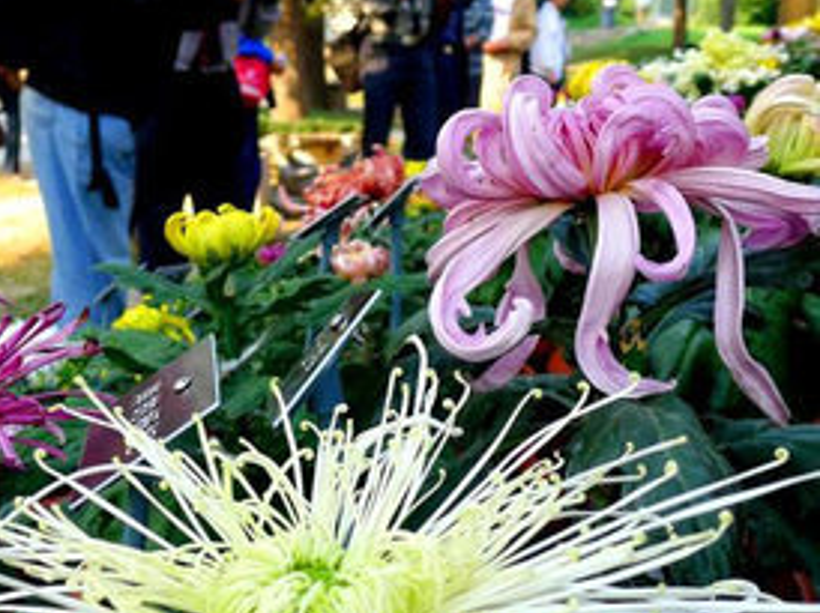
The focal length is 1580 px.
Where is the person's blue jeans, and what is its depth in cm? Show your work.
Pixel: (82, 204)
Edge pixels: (67, 106), (100, 324)
Size in pixels = sqrt((100 - 67)^2 + (324 - 106)^2) = 220 px
Actual size ≈ 54.2 cm
Distance = focal length * actual size / size in pixels = 1580 * 54.2 / 220 = 389.3 cm
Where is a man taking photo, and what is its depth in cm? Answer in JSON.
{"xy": [133, 25], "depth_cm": 355.9}
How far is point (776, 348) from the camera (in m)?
2.294
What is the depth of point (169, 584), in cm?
159.7
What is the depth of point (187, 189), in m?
3.894
